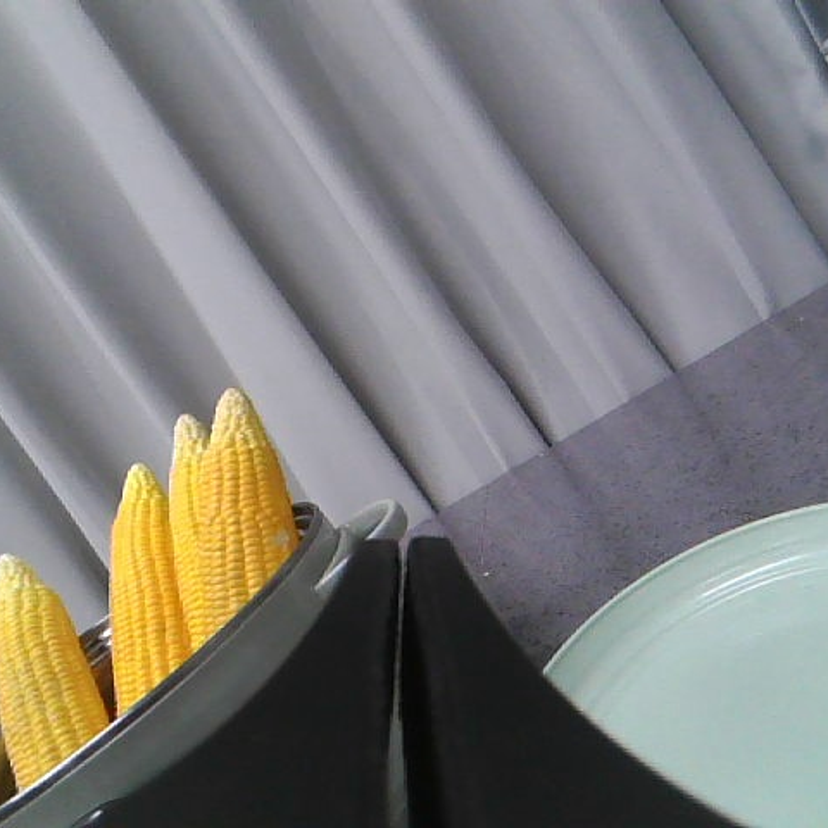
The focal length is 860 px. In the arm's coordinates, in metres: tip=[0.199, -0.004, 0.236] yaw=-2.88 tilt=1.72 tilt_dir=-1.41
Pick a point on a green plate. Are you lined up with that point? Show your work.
Green plate: at (782, 673)
Where the gripper would land, going straight down: below the picture
Gap right in the picture: about 0.063 m
Gap up in the picture: about 0.174 m
Picture right, in the arm's axes = (cos(yaw), sin(yaw)) = (cos(-2.88), sin(-2.88)) = (-0.966, -0.259)
Picture up, in the arm's axes = (-sin(yaw), cos(yaw)) = (0.259, -0.966)
Move = gap right * picture right + gap up * picture up = 0.063 * (-0.966, -0.259) + 0.174 * (0.259, -0.966) = (-0.016, -0.184) m
Target = tip + move = (0.199, -0.004) + (-0.016, -0.184) = (0.183, -0.188) m
Distance to move = sqrt((-0.016)^2 + (-0.184)^2) = 0.185 m
Lined up (within 0.02 m)? 0.185 >= 0.02, so no
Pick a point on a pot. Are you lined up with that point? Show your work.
Pot: at (195, 708)
Where the gripper would land, going straight down: below the picture
Gap right in the picture: about -0.117 m
Gap up in the picture: about 0.160 m
Picture right, in the arm's axes = (cos(yaw), sin(yaw)) = (cos(-2.88), sin(-2.88)) = (-0.966, -0.259)
Picture up, in the arm's axes = (-sin(yaw), cos(yaw)) = (0.259, -0.966)
Move = gap right * picture right + gap up * picture up = -0.117 * (-0.966, -0.259) + 0.160 * (0.259, -0.966) = (0.154, -0.124) m
Target = tip + move = (0.199, -0.004) + (0.154, -0.124) = (0.353, -0.128) m
Distance to move = sqrt(0.154^2 + (-0.124)^2) = 0.198 m
Lined up (within 0.02 m)? 0.198 >= 0.02, so no
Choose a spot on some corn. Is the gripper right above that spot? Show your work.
Corn: at (238, 501)
Where the gripper would land, going straight down: below the picture
Gap right in the picture: about -0.097 m
Gap up in the picture: about 0.264 m
Picture right, in the arm's axes = (cos(yaw), sin(yaw)) = (cos(-2.88), sin(-2.88)) = (-0.966, -0.259)
Picture up, in the arm's axes = (-sin(yaw), cos(yaw)) = (0.259, -0.966)
Move = gap right * picture right + gap up * picture up = -0.097 * (-0.966, -0.259) + 0.264 * (0.259, -0.966) = (0.162, -0.230) m
Target = tip + move = (0.199, -0.004) + (0.162, -0.230) = (0.361, -0.234) m
Distance to move = sqrt(0.162^2 + (-0.230)^2) = 0.281 m
Lined up (within 0.02 m)? 0.281 >= 0.02, so no
